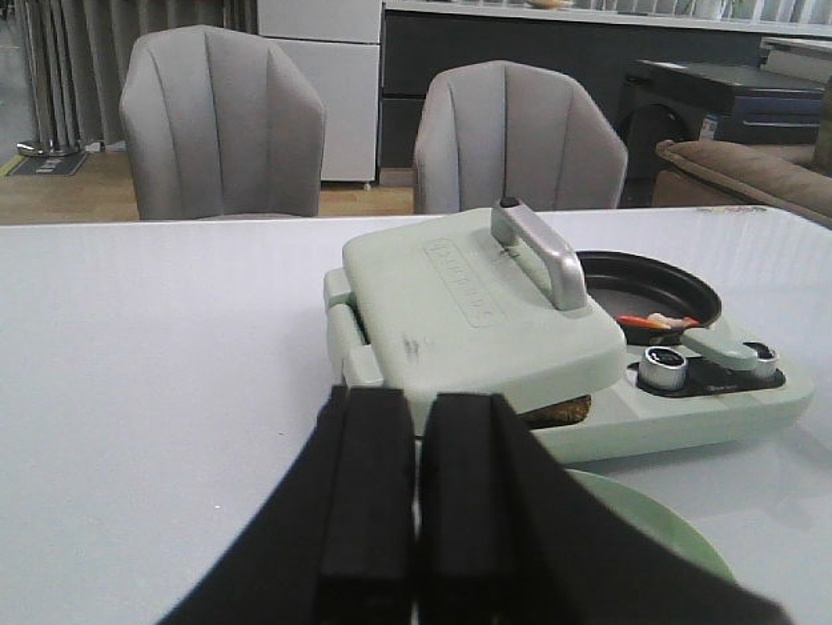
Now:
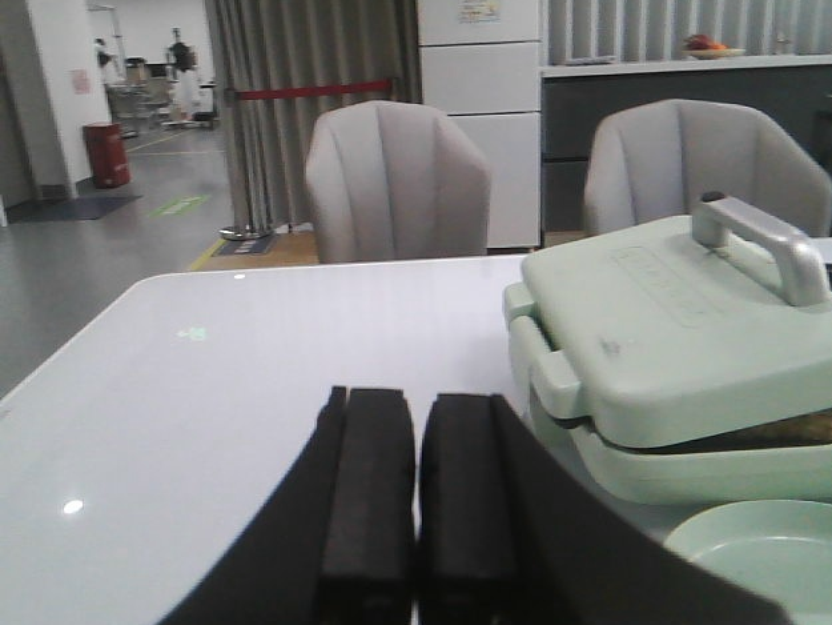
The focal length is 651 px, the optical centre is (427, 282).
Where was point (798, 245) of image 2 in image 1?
[566, 260]
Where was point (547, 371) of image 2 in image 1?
[357, 365]
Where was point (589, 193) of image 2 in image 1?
[418, 149]
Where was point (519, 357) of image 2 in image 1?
[335, 347]
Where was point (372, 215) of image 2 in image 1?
[198, 151]
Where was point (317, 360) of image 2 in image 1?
[134, 335]
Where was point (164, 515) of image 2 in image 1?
out of view
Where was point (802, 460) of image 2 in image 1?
[555, 438]
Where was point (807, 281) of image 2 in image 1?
[570, 290]
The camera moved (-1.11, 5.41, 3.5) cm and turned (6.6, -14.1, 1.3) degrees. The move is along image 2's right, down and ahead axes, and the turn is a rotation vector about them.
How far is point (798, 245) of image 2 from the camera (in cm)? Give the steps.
Match in image 1: (566, 260)
Lens distortion: small
Without the rotation = (566, 260) rotated by (-6.6, 14.1, -1.3) degrees = (748, 332)
Shift in y = 332 - 245 = 87 px
Pixels from centre = 332 - 282 = 50 px
Depth = (focal length · move down - pixels from centre · move ahead) / shift = (651 · 5.41 - 50 · 3.5) / 87 = (3521.91 - 175) / 87 = 3346.91 / 87 = 38.5 cm
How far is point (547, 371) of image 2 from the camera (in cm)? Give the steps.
Match in image 1: (357, 365)
Lens distortion: small
Without the rotation = (357, 365) rotated by (-6.6, 14.1, -1.3) degrees = (521, 443)
Shift in y = 443 - 371 = 72 px
Pixels from centre = 443 - 282 = 161 px
Depth = (focal length · move down - pixels from centre · move ahead) / shift = (651 · 5.41 - 161 · 3.5) / 72 = (3521.91 - 563.5) / 72 = 2958.41 / 72 = 41.1 cm
